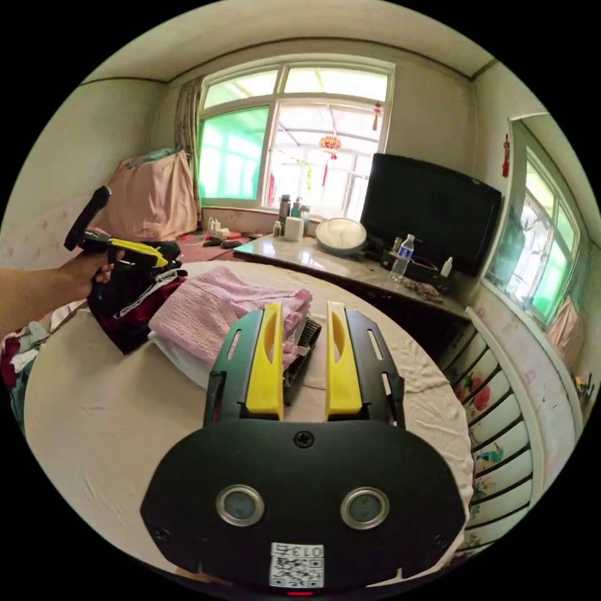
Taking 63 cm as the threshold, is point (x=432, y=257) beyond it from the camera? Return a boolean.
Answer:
true
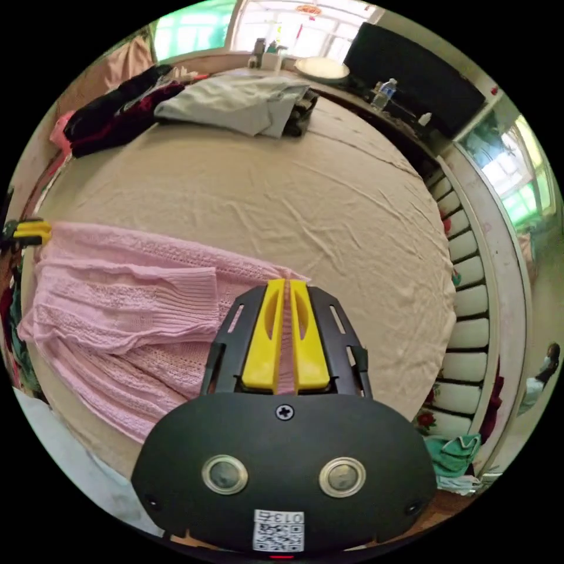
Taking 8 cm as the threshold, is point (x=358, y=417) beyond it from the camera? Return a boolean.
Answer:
false
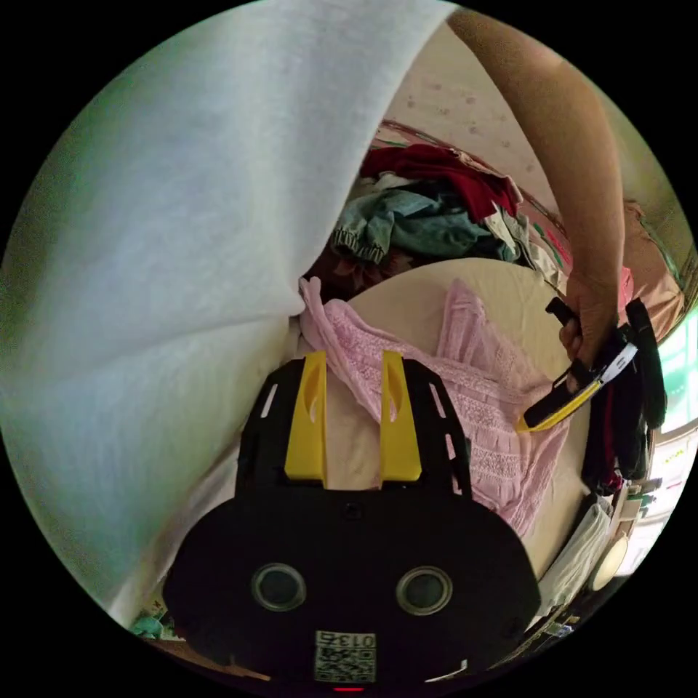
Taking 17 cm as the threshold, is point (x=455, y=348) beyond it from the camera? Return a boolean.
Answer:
true
